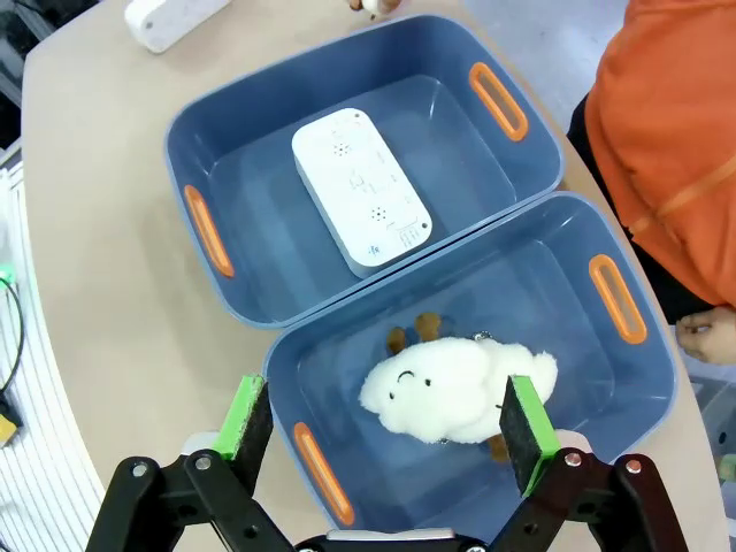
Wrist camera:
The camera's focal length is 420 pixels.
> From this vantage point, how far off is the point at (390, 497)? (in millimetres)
318
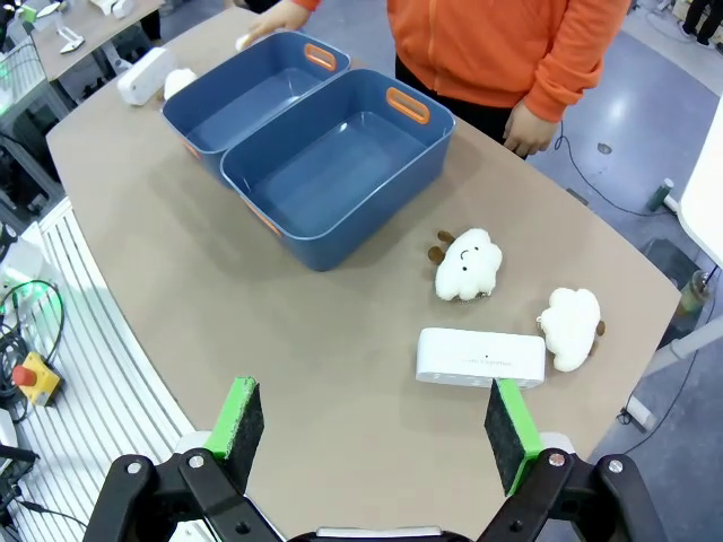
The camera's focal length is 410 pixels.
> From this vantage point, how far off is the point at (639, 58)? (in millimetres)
2103
